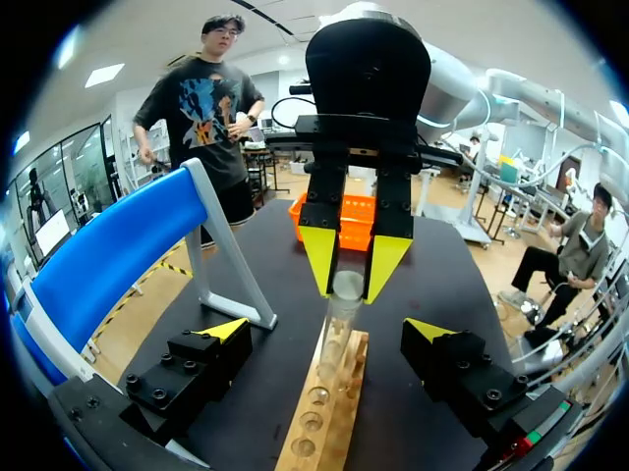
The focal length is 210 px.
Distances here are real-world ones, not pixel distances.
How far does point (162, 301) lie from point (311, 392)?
163.5cm

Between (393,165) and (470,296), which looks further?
(470,296)

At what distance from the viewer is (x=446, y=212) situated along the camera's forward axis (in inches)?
90.06

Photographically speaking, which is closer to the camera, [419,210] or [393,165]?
[393,165]

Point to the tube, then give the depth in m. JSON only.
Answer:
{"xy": [339, 314], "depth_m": 0.114}

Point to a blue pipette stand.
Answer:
(109, 255)

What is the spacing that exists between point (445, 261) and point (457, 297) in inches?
5.05

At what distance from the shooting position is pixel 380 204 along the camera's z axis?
4.26 inches

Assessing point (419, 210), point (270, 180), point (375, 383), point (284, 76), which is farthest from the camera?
point (284, 76)

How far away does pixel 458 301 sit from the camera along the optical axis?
36.9cm

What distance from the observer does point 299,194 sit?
2851 millimetres

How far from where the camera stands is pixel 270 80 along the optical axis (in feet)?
13.671

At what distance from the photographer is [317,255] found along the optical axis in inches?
4.20

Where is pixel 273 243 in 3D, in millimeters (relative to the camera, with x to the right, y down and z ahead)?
(-130, -4, 525)

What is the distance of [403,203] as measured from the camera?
106 millimetres

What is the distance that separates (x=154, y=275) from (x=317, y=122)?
2.056m

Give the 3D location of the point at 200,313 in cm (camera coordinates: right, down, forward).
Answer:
(-23.9, 13.1, 33.5)

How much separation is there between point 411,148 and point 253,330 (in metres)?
0.341

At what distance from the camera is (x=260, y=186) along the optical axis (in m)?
2.595
